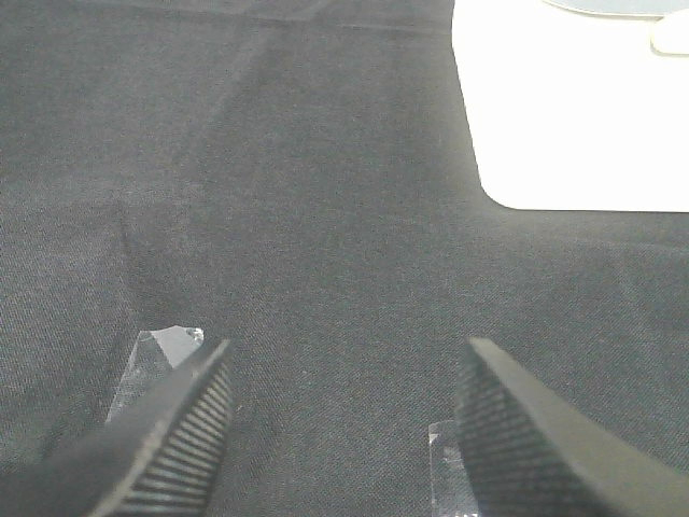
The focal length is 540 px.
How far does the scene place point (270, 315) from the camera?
0.402 m

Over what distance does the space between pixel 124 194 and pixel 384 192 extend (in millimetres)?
231

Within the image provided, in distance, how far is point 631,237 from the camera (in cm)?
45.2

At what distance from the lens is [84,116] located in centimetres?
54.7

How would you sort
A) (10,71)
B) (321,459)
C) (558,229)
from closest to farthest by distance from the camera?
(321,459) → (558,229) → (10,71)

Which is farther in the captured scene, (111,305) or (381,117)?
(381,117)

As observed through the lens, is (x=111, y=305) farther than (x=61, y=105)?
No

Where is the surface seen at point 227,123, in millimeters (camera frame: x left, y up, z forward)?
(118, 117, 543)

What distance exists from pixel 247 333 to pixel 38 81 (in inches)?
15.82

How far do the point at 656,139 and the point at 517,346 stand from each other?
26.0cm

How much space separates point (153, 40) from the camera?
637 mm

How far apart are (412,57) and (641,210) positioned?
29.7 centimetres

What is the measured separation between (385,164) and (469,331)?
186 millimetres

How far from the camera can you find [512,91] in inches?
21.34

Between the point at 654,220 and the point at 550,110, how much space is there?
5.50 inches

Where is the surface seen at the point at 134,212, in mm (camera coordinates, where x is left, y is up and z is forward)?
(181, 24, 465)

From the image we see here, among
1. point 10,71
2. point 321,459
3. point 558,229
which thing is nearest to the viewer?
point 321,459

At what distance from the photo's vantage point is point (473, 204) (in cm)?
47.6

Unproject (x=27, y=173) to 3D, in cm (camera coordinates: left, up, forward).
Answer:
(28.8, 6.0, 49.4)

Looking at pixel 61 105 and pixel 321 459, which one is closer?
pixel 321 459

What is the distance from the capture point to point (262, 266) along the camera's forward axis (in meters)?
0.431

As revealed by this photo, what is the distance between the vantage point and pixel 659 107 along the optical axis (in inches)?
20.05

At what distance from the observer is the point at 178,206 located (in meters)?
0.470
